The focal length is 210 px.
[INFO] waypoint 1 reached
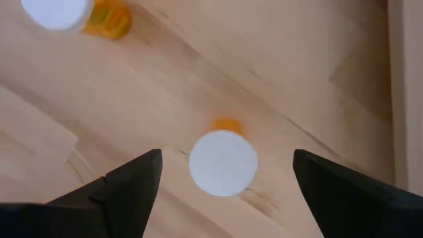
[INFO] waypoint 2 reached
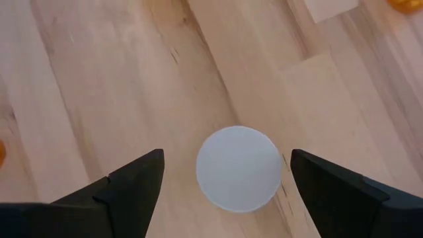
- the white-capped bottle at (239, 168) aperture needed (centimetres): 4.4
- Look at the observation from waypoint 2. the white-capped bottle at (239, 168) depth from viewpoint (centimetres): 11.0
